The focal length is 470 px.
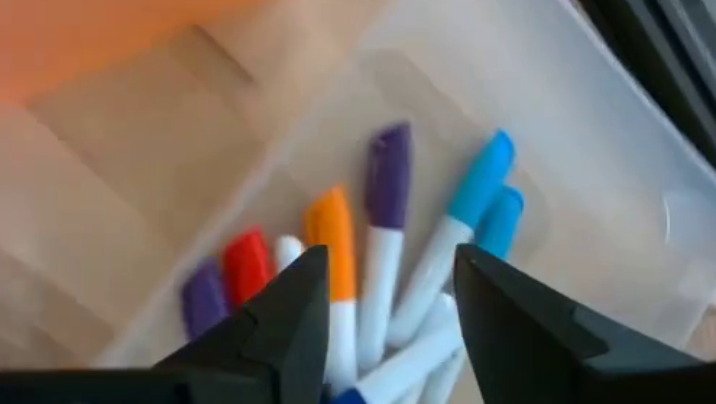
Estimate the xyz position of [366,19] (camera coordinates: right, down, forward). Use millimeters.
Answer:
(3, -66, 169)

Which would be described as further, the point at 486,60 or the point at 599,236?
the point at 599,236

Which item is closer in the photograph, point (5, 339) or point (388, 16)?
point (5, 339)

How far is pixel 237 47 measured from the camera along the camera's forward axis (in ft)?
0.511

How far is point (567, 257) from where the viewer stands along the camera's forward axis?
0.203 metres

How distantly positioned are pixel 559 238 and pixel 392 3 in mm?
118

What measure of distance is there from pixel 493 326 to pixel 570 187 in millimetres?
132

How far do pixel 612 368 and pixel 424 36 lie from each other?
14.4 centimetres

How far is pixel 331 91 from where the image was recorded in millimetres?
167

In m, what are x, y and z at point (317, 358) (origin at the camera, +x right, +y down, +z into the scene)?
(-0.008, 0.029, 0.089)

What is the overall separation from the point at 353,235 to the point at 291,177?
0.100ft

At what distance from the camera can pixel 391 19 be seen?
0.172 metres

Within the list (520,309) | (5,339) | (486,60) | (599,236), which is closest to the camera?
(520,309)

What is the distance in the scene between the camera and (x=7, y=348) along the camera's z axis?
0.141 meters

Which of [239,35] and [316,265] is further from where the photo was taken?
[239,35]

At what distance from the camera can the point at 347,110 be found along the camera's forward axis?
169 millimetres

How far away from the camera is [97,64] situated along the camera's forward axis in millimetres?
143

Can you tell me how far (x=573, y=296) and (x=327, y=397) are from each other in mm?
116

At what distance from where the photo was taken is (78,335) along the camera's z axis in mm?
147

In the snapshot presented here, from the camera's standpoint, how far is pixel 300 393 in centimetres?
7.5

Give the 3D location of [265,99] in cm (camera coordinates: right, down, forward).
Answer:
(-3.2, -3.5, 16.0)

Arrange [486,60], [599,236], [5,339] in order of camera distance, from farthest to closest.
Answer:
[599,236] → [486,60] → [5,339]

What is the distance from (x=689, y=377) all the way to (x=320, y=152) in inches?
5.32
